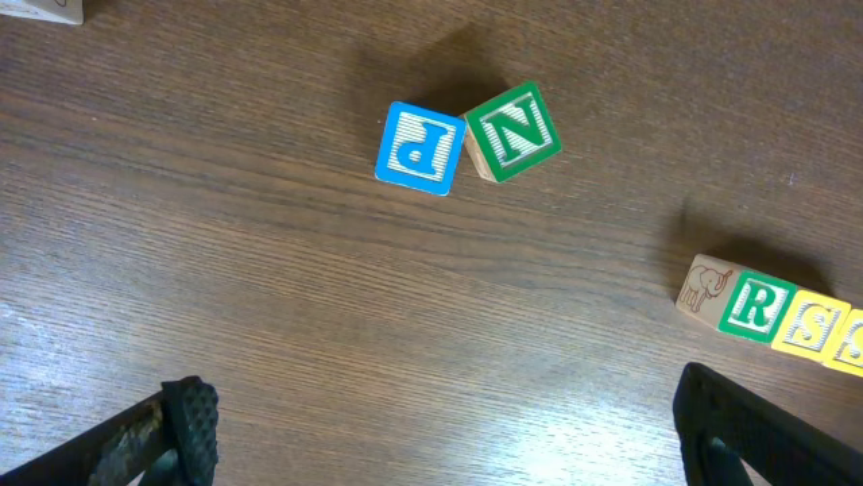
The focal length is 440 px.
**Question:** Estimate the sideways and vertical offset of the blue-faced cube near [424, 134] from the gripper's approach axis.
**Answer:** Shift 0.1 inches left and 1.4 inches up.

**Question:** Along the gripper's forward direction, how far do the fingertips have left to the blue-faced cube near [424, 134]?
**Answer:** 3.9 inches in the pointing direction.

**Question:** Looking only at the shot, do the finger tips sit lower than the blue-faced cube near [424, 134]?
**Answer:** Yes.

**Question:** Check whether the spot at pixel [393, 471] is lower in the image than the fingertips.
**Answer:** Yes.

